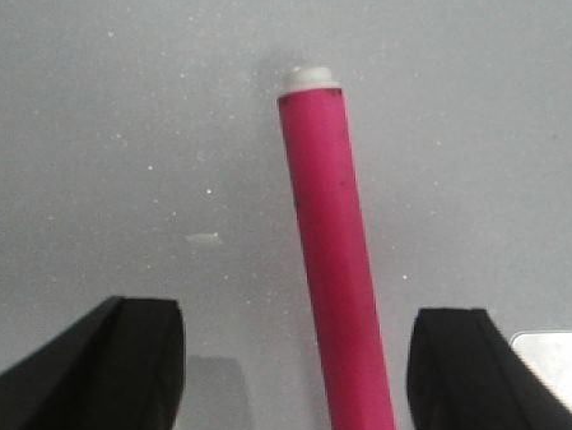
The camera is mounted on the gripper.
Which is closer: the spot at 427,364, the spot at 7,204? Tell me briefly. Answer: Looks like the spot at 427,364.
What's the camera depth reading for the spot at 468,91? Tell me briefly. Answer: 15.2 centimeters.
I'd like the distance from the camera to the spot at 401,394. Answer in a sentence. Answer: It's 15.7 centimeters away.
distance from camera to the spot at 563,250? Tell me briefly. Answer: 15.2 centimeters from the camera.
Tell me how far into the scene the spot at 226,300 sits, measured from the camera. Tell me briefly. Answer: Somewhere near 15.8 centimeters.
